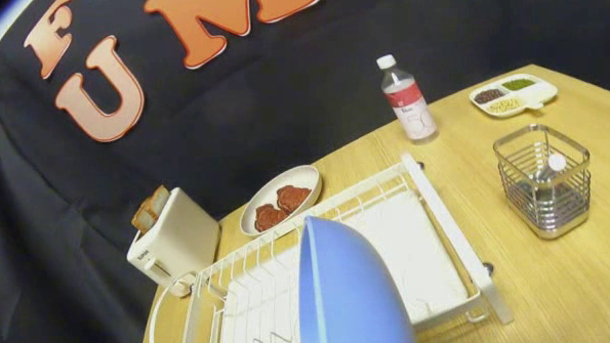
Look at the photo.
What's the camera's distance to point 402,195? Report lengths in metres. Roughly is fine. Answer in a sentence.
Answer: It's about 0.46 metres away.
What's the camera's distance to the white toaster seen at 174,240? Report lengths in metres. Roughly is fine. Answer in a sentence.
Answer: It's about 0.58 metres away.
What's the camera's distance to point 309,194? Report lengths in metres. Roughly is fine. Answer in a sentence.
Answer: It's about 0.64 metres away.
What's the camera's distance to the red label seen at 407,99? Report lengths in metres. Roughly is fine. Answer in a sentence.
Answer: It's about 0.53 metres away.
What's the camera's distance to point 536,67? Report lengths in metres. Roughly is fine. Answer in a sentence.
Answer: It's about 0.65 metres away.
What's the camera's distance to the divided snack tray seen at 513,95? Report lengths in metres. Roughly is fine. Answer in a sentence.
Answer: It's about 0.53 metres away.
Taking 0.3 metres as the threshold, is point 325,190 beyond it from the camera?
Answer: yes
How far does the divided snack tray seen at 513,95 sit from the white toaster seen at 174,240? Report lengths in metres. Roughly is fine. Tell me briefly.
Answer: Looks like 0.69 metres.
